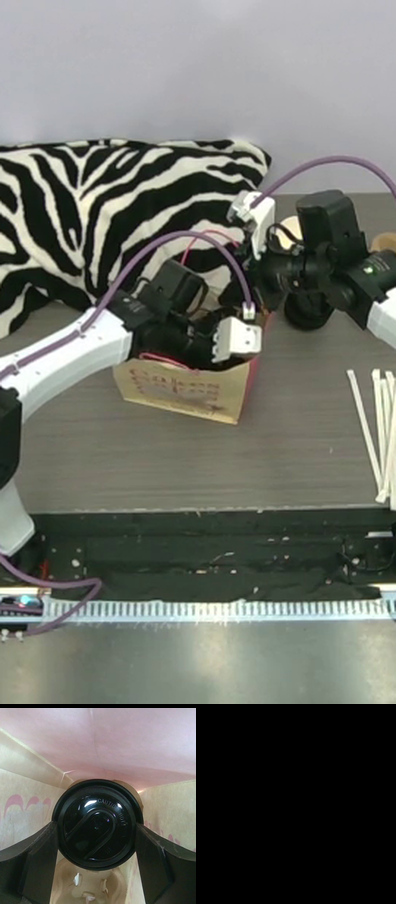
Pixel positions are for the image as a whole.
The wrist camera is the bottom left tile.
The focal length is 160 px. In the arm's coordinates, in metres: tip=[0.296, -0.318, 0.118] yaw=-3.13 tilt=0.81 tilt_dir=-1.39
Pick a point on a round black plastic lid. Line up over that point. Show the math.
Round black plastic lid: at (95, 824)
Spot straight below the gripper: (97, 826)
Gap right in the image ≈ 0.000 m
Gap up in the image ≈ 0.003 m
Image right, in the arm's axes = (cos(yaw), sin(yaw)) = (cos(-3.13), sin(-3.13)) = (-1.000, -0.012)
Image up, in the arm's axes = (-sin(yaw), cos(yaw)) = (0.012, -1.000)
Move = gap right × image right + gap up × image up = 0.000 × (-1.000, -0.012) + 0.003 × (0.012, -1.000) = (0.000, -0.003) m
Goal = tip + move = (0.296, -0.318) + (0.000, -0.003) = (0.296, -0.321) m
Length of the move = √(0.000² + (-0.003)²) = 0.003 m
Lined up already (within 0.02 m)? 0.003 < 0.02, so yes
